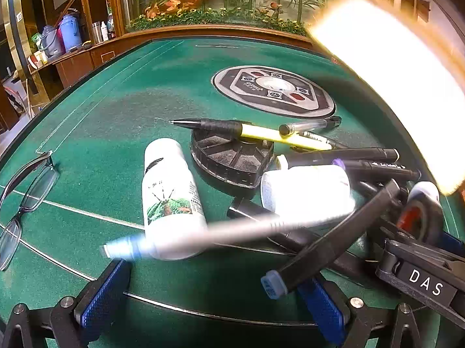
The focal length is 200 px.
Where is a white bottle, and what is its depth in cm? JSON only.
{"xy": [173, 210], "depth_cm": 9.6}
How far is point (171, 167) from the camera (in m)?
0.114
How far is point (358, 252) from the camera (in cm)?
11.4
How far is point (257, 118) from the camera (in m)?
0.200
